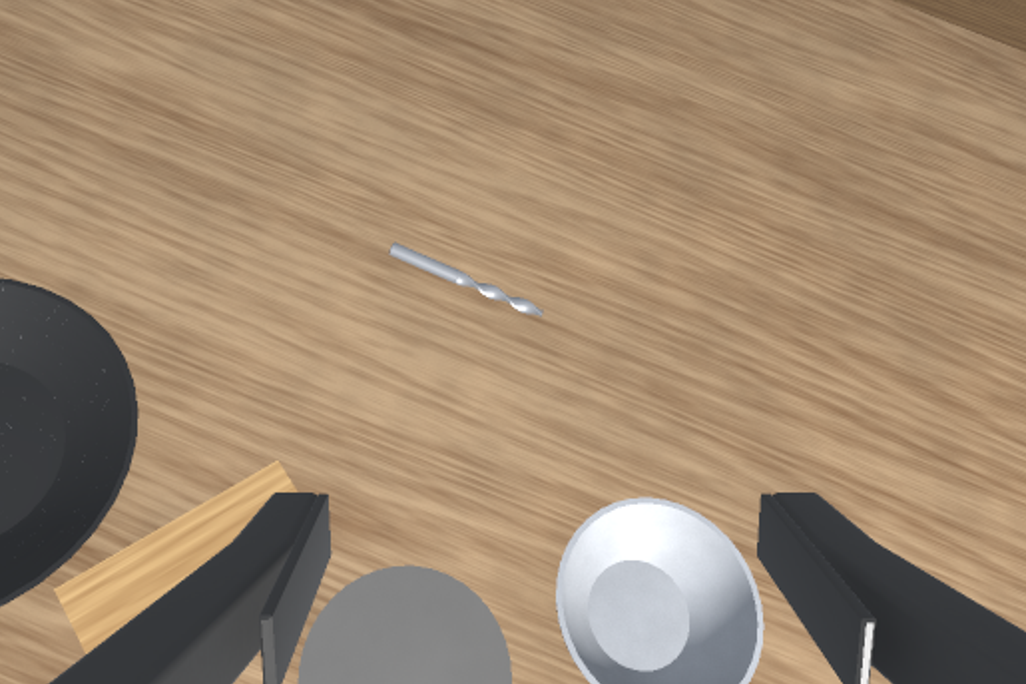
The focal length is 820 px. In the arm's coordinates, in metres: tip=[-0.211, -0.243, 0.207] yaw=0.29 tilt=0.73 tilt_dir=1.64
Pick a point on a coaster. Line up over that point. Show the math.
Coaster: at (405, 683)
Where the gripper would land, going straight down: (399, 669)
Error right in the picture ~ 0.003 m
Error up in the picture ~ -0.006 m
Picture right, in the arm's axes = (cos(yaw), sin(yaw)) = (cos(0.29), sin(0.29)) = (0.958, 0.286)
Picture up, in the arm's axes = (-sin(yaw), cos(yaw)) = (-0.286, 0.958)
Move = error right * picture right + error up * picture up = 0.003 * (0.958, 0.286) + (-0.006) * (-0.286, 0.958) = (0.005, -0.005) m
Target = tip + move = (-0.211, -0.243) + (0.005, -0.005) = (-0.206, -0.248) m
Length of the move = sqrt(0.005**2 + (-0.005)**2) = 0.007 m
Lined up already (within 0.02 m)? 0.007 < 0.02, so yes
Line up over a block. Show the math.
Block: at (162, 559)
Where the gripper would land, going straight down: (399, 669)
Error right in the picture ~ -0.109 m
Error up in the picture ~ 0.038 m
Picture right, in the arm's axes = (cos(yaw), sin(yaw)) = (cos(0.29), sin(0.29)) = (0.958, 0.286)
Picture up, in the arm's axes = (-sin(yaw), cos(yaw)) = (-0.286, 0.958)
Move = error right * picture right + error up * picture up = -0.109 * (0.958, 0.286) + 0.038 * (-0.286, 0.958) = (-0.115, 0.005) m
Target = tip + move = (-0.211, -0.243) + (-0.115, 0.005) = (-0.326, -0.238) m
Length of the move = sqrt((-0.115)**2 + 0.005**2) = 0.115 m
Lined up already (within 0.02 m)? 0.115 >= 0.02, so no
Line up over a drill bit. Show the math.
Drill bit: at (461, 278)
Where the gripper would land, going straight down: (399, 669)
Error right in the picture ~ 0.027 m
Error up in the picture ~ 0.215 m
Picture right, in the arm's axes = (cos(yaw), sin(yaw)) = (cos(0.29), sin(0.29)) = (0.958, 0.286)
Picture up, in the arm's axes = (-sin(yaw), cos(yaw)) = (-0.286, 0.958)
Move = error right * picture right + error up * picture up = 0.027 * (0.958, 0.286) + 0.215 * (-0.286, 0.958) = (-0.036, 0.214) m
Target = tip + move = (-0.211, -0.243) + (-0.036, 0.214) = (-0.247, -0.029) m
Length of the move = sqrt((-0.036)**2 + 0.214**2) = 0.217 m
Lined up already (within 0.02 m)? 0.217 >= 0.02, so no
